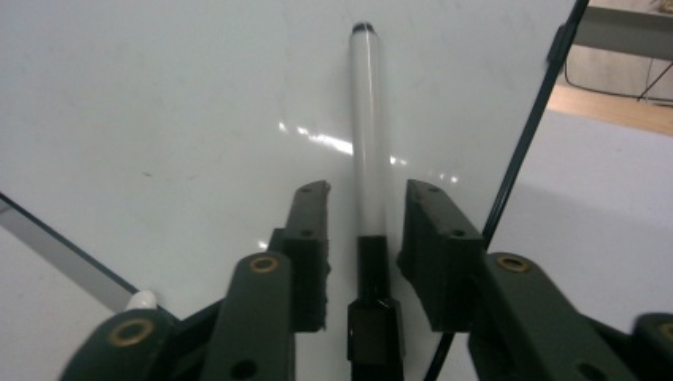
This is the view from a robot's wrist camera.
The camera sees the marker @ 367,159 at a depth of 102 mm.
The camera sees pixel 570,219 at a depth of 218 mm.
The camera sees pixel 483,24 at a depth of 116 mm.
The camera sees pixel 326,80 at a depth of 134 mm.
